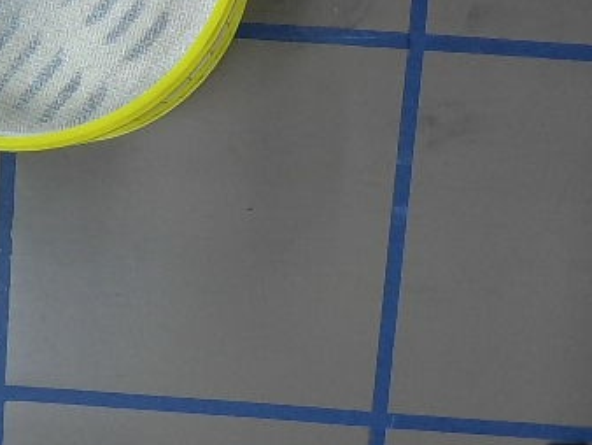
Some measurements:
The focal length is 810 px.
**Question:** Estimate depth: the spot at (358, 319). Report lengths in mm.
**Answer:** Approx. 519mm.

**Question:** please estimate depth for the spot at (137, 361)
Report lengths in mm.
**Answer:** Approx. 517mm.

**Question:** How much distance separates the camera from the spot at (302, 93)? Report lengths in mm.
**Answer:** Approx. 490mm.

